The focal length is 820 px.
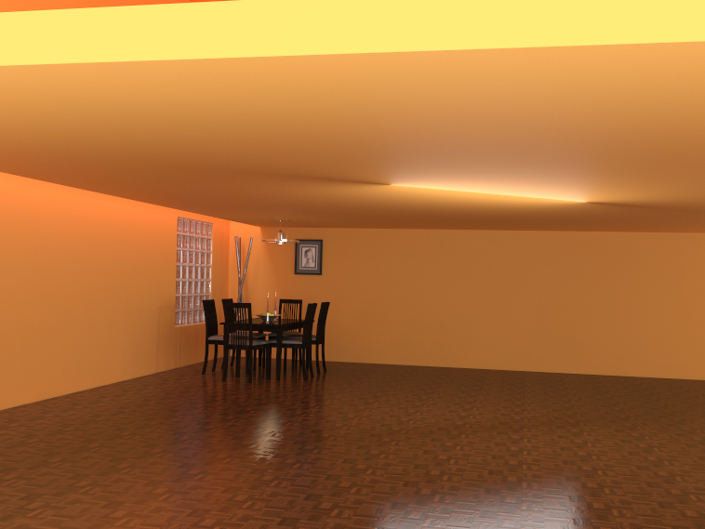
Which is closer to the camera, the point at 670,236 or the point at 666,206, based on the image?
the point at 666,206

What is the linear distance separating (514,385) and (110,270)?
426 centimetres

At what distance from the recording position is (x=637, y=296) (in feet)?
32.2

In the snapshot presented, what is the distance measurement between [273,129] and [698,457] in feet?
11.4

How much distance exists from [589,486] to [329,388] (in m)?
3.91

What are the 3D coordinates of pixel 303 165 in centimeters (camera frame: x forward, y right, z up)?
(480, -28, 57)

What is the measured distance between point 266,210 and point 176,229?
163cm

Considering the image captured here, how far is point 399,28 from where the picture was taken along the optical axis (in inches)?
93.1

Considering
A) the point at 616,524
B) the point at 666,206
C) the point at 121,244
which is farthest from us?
the point at 121,244

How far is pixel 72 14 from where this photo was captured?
2.58 m

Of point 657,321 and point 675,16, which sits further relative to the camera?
point 657,321

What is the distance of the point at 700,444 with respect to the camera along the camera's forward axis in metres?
5.63

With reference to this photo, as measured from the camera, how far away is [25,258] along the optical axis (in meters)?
6.46

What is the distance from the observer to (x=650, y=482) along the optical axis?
176 inches

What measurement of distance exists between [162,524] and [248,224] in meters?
7.10

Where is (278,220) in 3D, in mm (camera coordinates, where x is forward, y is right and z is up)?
(9511, -852, 501)

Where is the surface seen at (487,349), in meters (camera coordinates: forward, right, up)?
(10.17, 1.67, -1.05)

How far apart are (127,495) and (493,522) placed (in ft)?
5.67

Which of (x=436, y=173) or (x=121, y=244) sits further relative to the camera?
(x=121, y=244)

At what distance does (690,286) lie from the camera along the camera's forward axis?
971cm

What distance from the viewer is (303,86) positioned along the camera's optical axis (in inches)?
111

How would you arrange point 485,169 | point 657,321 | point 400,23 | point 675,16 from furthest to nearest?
point 657,321, point 485,169, point 400,23, point 675,16

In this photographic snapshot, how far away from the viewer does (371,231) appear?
10505 millimetres
